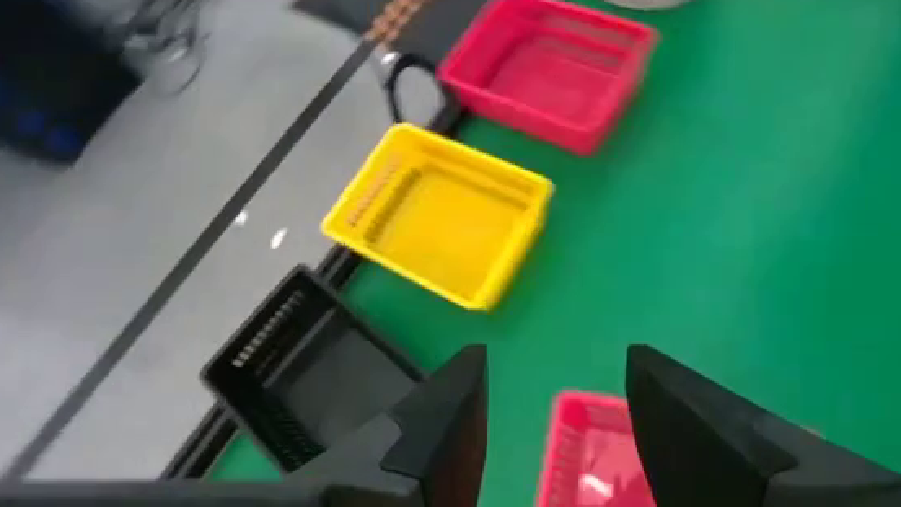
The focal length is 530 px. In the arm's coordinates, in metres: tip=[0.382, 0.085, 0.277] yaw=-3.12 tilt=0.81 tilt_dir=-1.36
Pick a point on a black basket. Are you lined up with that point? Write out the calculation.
Black basket: at (302, 367)
Where the gripper would land if lowered vertically: (613, 474)
Offset right in the picture ≈ -0.241 m
Offset up in the picture ≈ 0.083 m
Picture right, in the arm's axes = (cos(yaw), sin(yaw)) = (cos(-3.12), sin(-3.12)) = (-1.000, -0.022)
Picture up, in the arm's axes = (-sin(yaw), cos(yaw)) = (0.022, -1.000)
Move = offset right · picture right + offset up · picture up = -0.241 · (-1.000, -0.022) + 0.083 · (0.022, -1.000) = (0.243, -0.078) m
New position = tip + move = (0.382, 0.085) + (0.243, -0.078) = (0.625, 0.007) m
Distance to move = √(0.243² + (-0.078)²) = 0.255 m
Lined up (within 0.02 m)? 0.255 ≥ 0.02, so no
